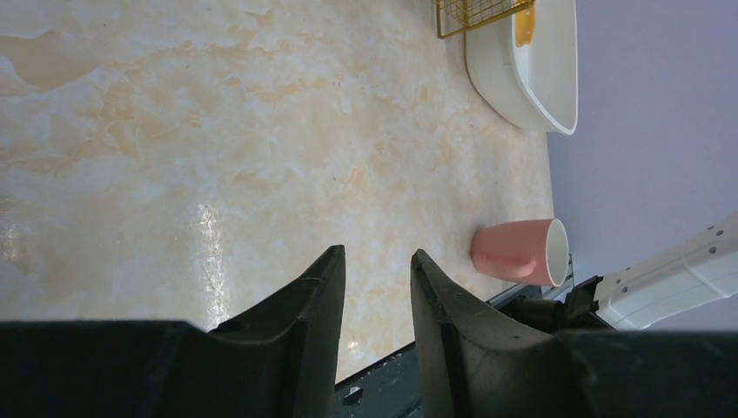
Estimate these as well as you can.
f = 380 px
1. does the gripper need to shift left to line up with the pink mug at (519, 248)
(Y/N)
N
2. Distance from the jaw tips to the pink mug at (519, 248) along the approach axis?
17.0cm
